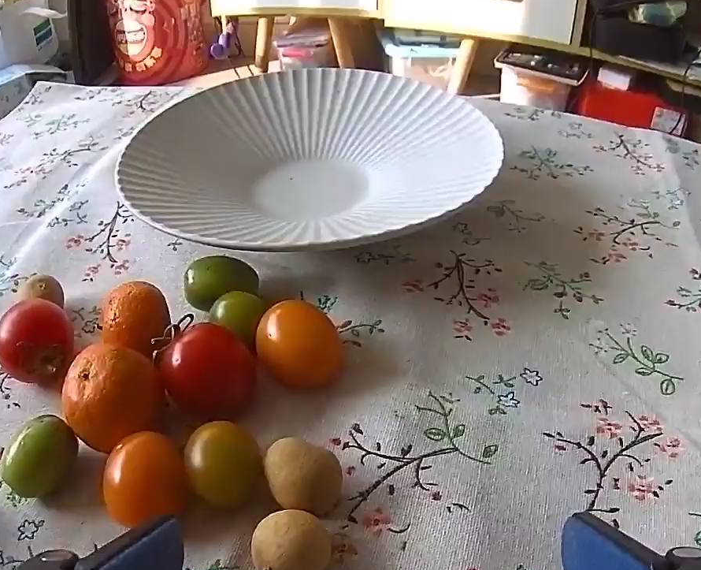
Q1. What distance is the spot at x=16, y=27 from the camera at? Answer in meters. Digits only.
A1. 1.288

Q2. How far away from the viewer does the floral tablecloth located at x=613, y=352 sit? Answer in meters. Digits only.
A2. 0.237

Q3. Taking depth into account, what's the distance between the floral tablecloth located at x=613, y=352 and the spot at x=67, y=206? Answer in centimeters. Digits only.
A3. 31.8

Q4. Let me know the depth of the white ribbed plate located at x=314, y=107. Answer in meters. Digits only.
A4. 0.372

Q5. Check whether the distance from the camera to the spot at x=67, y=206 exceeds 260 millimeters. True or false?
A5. True.

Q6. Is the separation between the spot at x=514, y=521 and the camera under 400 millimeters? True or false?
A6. True.

